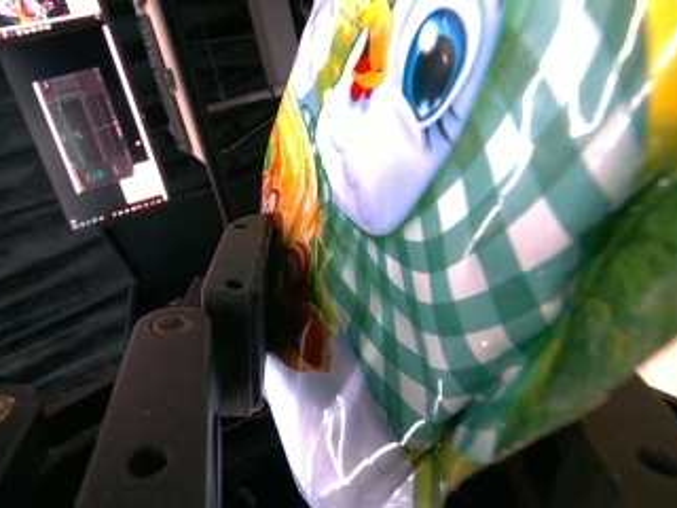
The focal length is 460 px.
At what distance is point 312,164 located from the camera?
3.65 inches

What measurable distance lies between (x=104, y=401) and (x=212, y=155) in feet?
3.862

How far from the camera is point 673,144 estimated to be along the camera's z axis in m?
0.040

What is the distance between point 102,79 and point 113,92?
5.0cm

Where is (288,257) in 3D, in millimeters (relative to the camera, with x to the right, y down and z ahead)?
(-11, 1, 101)

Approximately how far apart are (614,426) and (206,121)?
3.985ft

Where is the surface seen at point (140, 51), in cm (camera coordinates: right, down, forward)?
(-72.3, -73.9, 163.1)

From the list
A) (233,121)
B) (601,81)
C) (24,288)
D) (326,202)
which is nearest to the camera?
(601,81)

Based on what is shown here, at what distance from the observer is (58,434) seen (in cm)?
6.7

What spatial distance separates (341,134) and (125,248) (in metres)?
1.955

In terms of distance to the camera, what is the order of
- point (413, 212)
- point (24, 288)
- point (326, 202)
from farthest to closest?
point (24, 288)
point (326, 202)
point (413, 212)

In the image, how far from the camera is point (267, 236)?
0.112 m

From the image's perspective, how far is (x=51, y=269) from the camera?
2042 millimetres

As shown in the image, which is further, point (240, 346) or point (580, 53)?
point (240, 346)

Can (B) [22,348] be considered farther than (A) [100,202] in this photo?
Yes

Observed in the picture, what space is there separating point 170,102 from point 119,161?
1.009ft

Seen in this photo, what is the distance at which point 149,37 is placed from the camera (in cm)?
142.9

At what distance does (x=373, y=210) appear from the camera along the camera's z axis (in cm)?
7.1

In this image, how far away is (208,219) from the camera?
1.880 m

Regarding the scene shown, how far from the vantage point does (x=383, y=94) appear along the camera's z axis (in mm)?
69

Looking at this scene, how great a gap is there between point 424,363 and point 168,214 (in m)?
1.900

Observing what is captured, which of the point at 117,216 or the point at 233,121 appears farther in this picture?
the point at 233,121

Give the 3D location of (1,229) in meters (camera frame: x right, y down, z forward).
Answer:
(-1.489, -0.107, 1.927)
